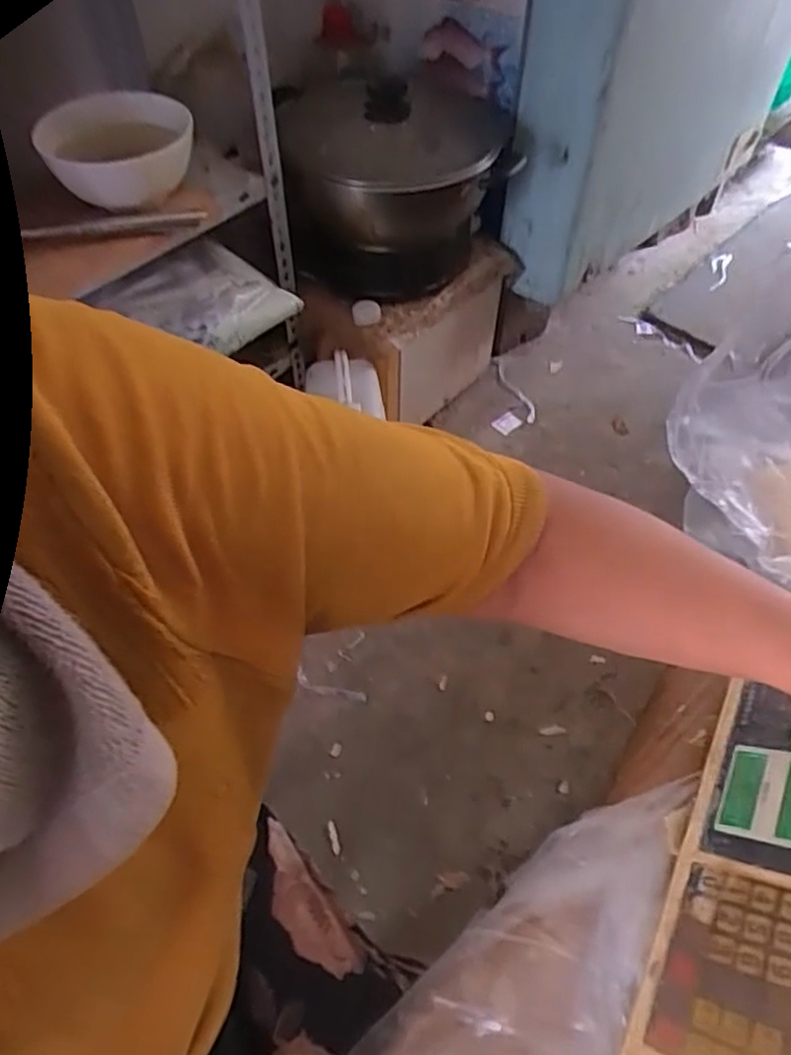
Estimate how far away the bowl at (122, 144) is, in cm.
83.6
